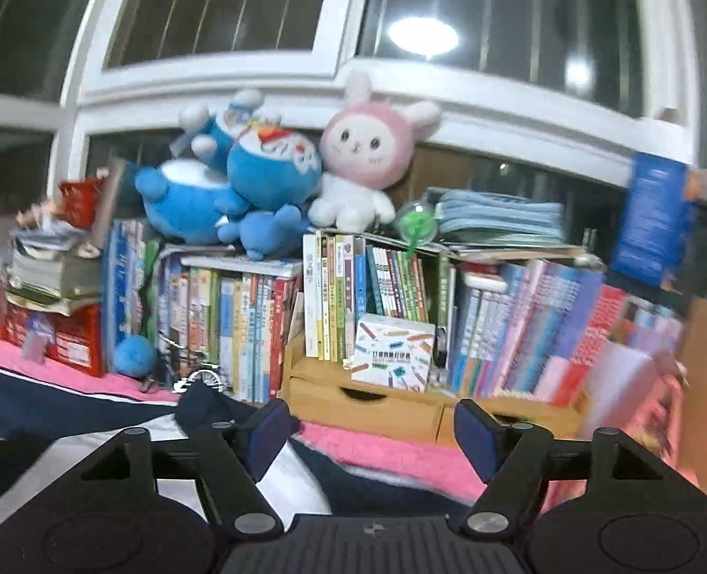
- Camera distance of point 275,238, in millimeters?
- The camera is 606 millimeters from point 275,238.
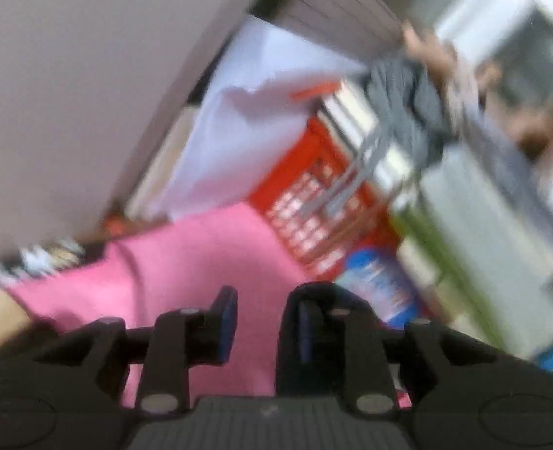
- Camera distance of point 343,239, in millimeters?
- The camera is 395 millimeters from point 343,239.
